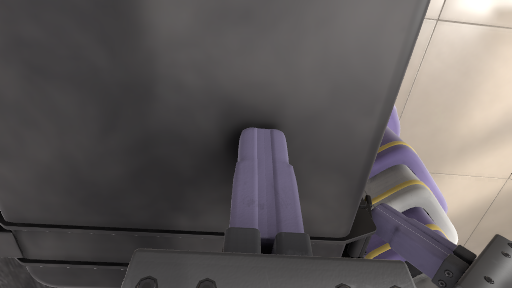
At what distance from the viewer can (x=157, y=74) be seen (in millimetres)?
118

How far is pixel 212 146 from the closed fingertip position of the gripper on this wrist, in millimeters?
25

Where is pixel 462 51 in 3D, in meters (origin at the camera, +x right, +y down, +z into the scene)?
(0.732, -0.328, 0.967)

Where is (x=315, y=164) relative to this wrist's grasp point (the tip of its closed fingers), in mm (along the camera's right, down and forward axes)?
(28, 12, 12)

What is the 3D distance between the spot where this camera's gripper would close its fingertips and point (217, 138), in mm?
22

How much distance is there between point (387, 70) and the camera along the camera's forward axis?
120 millimetres

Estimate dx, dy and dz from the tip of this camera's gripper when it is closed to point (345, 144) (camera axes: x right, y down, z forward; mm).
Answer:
(42, 1, 7)

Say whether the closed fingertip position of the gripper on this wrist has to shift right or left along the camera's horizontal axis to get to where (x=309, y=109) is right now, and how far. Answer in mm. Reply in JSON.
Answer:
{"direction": "right", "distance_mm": 22}

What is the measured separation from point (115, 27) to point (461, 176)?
4.928ft

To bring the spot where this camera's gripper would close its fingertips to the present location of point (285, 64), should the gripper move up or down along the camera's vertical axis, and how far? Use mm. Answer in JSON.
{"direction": "up", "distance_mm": 33}

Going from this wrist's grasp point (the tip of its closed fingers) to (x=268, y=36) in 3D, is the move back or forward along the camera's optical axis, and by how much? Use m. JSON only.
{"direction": "back", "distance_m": 0.018}

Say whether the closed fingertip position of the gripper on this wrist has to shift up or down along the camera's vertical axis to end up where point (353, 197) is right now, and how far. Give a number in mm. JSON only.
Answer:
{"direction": "down", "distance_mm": 31}

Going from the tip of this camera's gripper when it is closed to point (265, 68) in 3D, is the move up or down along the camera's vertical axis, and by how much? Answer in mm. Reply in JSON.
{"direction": "up", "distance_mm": 32}

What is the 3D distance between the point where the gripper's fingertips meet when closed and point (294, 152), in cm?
2.0

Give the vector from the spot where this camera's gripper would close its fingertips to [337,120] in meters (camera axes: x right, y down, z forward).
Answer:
(0.036, -0.010, 0.001)

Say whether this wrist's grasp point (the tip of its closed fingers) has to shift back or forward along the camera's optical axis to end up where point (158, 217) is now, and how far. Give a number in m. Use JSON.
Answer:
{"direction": "forward", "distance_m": 0.027}

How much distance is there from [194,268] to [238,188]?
3.6 centimetres

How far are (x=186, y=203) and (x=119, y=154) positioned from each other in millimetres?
44

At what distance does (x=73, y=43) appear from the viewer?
112 mm

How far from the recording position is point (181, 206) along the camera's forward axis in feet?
0.505
